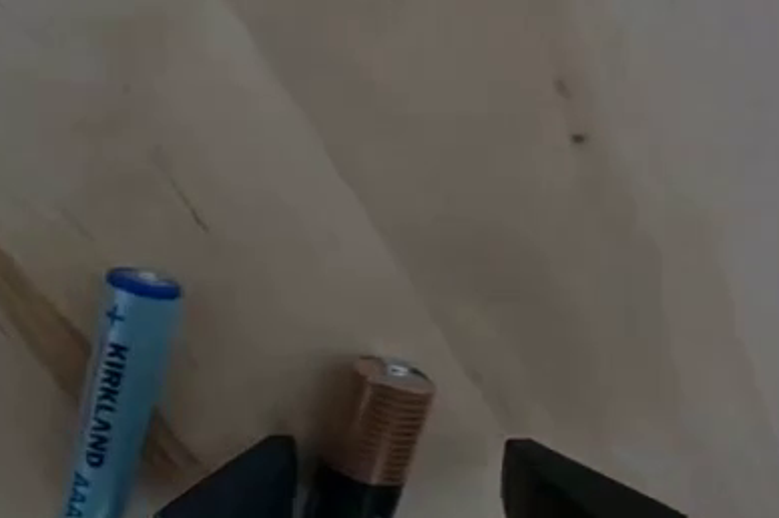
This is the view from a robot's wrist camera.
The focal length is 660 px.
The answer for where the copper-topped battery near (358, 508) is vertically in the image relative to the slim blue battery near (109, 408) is down.
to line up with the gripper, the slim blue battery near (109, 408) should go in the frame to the right.
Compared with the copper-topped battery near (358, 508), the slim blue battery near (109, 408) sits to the left in the photo.
